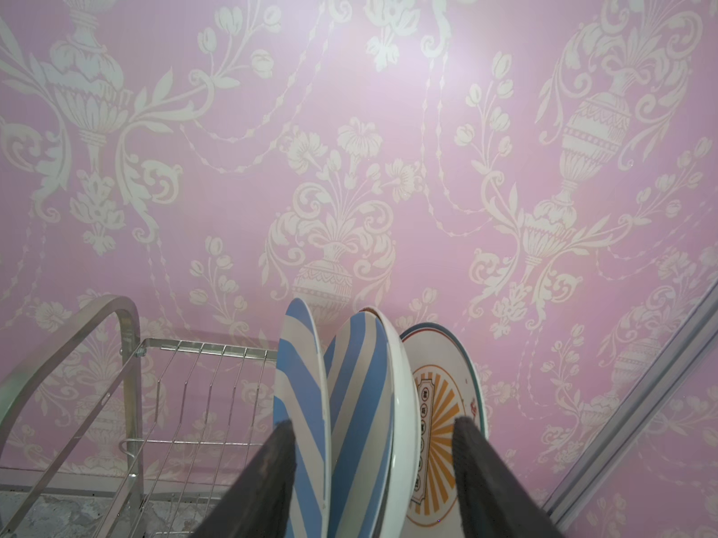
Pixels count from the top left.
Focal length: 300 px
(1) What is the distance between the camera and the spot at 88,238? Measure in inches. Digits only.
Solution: 15.0
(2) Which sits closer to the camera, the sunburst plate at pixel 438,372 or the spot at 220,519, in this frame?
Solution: spot at 220,519
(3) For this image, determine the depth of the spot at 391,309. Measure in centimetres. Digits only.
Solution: 44.3
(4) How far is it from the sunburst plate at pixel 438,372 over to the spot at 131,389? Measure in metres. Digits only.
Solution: 0.332
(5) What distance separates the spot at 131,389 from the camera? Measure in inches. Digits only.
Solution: 13.6
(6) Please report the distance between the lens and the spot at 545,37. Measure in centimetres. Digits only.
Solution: 31.6
